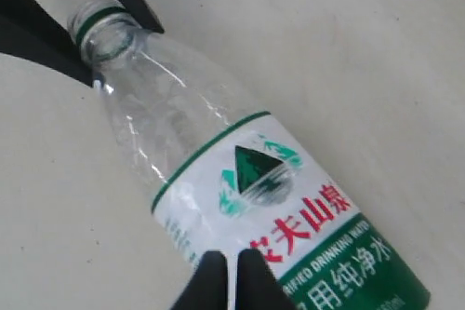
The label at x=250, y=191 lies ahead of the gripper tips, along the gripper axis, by 5.0 cm.
